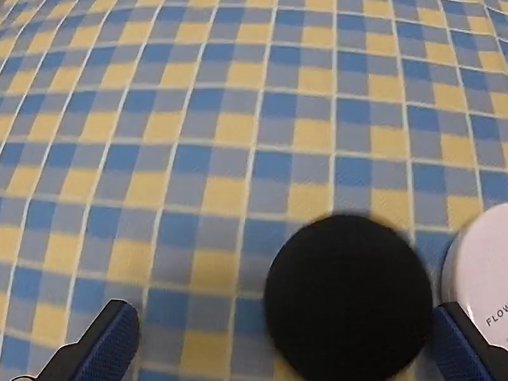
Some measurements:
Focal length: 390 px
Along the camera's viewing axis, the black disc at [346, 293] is 4.4in out.
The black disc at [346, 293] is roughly 2.0in across.
